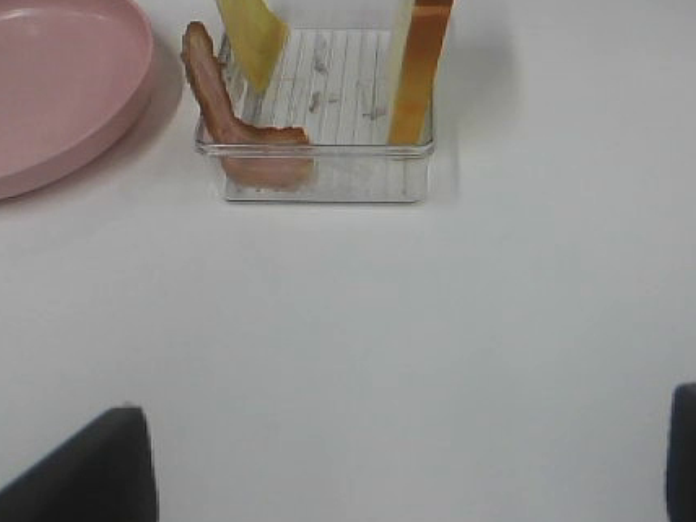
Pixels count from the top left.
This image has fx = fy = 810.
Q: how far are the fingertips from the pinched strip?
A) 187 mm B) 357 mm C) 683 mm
B

